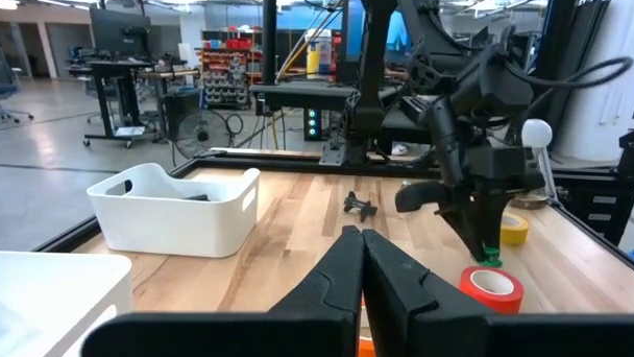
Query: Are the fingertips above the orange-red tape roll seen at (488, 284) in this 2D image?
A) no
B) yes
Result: B
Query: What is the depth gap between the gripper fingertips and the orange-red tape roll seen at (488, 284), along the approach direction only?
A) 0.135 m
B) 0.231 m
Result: B
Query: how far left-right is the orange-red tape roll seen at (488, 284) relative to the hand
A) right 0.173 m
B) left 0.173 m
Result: A
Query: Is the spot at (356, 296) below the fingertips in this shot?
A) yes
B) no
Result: A
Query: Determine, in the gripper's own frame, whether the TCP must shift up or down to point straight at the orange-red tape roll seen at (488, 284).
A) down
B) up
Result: A
